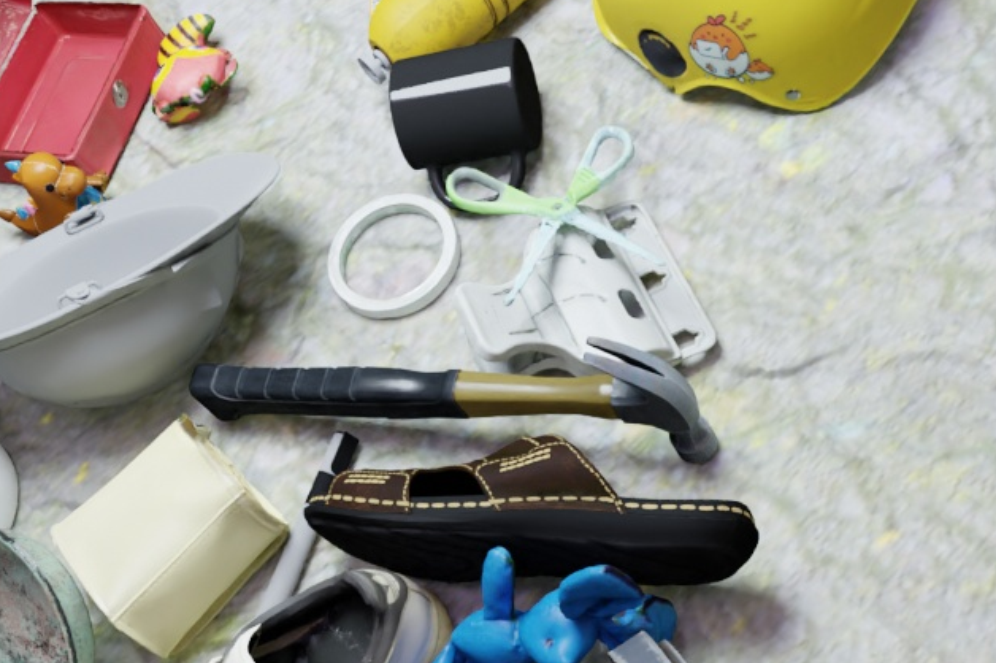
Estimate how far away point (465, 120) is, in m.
0.958
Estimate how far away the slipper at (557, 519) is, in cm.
81.9
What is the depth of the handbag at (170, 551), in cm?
91.1
